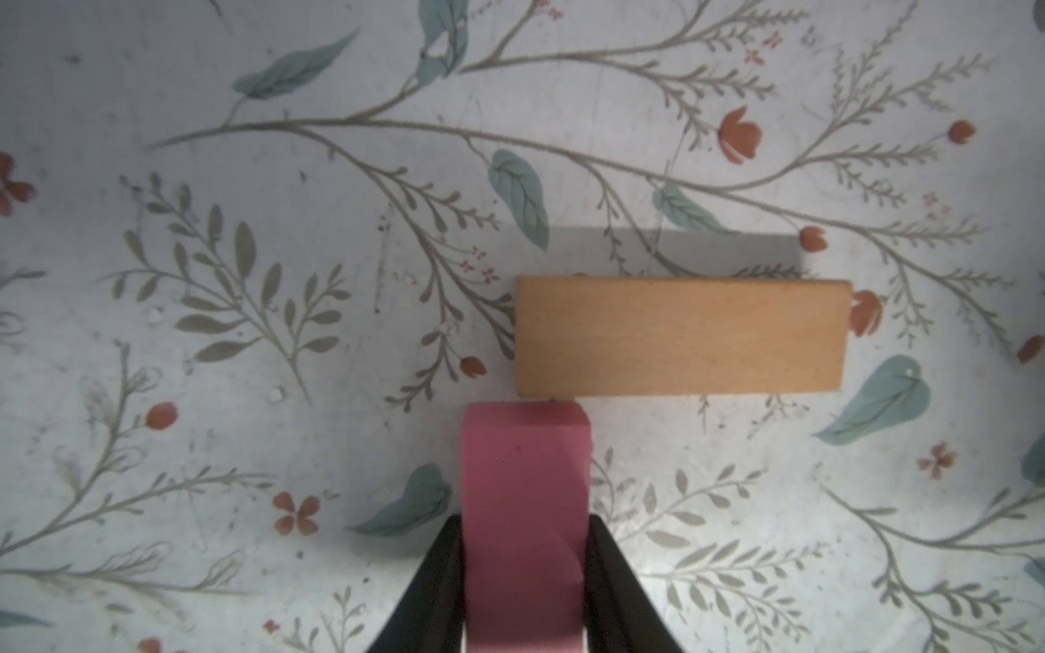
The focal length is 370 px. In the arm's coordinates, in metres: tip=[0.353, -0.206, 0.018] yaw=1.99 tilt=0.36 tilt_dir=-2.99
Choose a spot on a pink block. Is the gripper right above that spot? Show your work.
Pink block: at (522, 470)
Going straight down, the gripper lands at: (522, 532)
Gap right in the image ~ -0.001 m
Gap up in the image ~ 0.023 m
Image right, in the arm's axes = (cos(yaw), sin(yaw)) = (cos(1.99), sin(1.99)) = (-0.407, 0.913)
Image up, in the arm's axes = (-sin(yaw), cos(yaw)) = (-0.913, -0.407)
Move = gap right * image right + gap up * image up = -0.001 * (-0.407, 0.913) + 0.023 * (-0.913, -0.407) = (-0.021, -0.010) m
Target = tip + move = (0.353, -0.206) + (-0.021, -0.010) = (0.332, -0.216) m
Distance to move = sqrt((-0.021)**2 + (-0.010)**2) = 0.023 m
Lined up (within 0.02 m)? 0.023 >= 0.02, so no
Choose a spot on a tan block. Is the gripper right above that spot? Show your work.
Tan block: at (681, 336)
Going straight down, the gripper lands at: (522, 532)
Gap right in the image ~ 0.034 m
Gap up in the image ~ 0.049 m
Image right, in the arm's axes = (cos(yaw), sin(yaw)) = (cos(1.99), sin(1.99)) = (-0.407, 0.913)
Image up, in the arm's axes = (-sin(yaw), cos(yaw)) = (-0.913, -0.407)
Move = gap right * image right + gap up * image up = 0.034 * (-0.407, 0.913) + 0.049 * (-0.913, -0.407) = (-0.059, 0.011) m
Target = tip + move = (0.353, -0.206) + (-0.059, 0.011) = (0.294, -0.195) m
Distance to move = sqrt((-0.059)**2 + 0.011**2) = 0.060 m
Lined up (within 0.02 m)? 0.060 >= 0.02, so no
